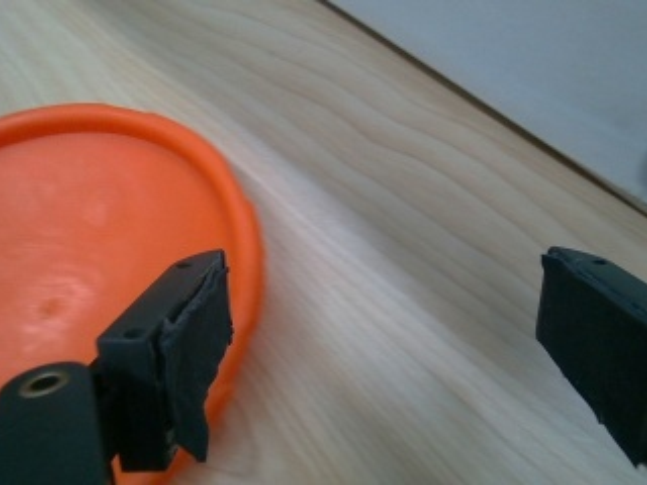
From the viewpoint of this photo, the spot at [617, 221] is 149 millimeters away.
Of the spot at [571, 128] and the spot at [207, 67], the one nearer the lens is the spot at [571, 128].
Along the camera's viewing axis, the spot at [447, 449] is 122 millimeters out.
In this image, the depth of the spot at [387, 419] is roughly 127 millimeters.
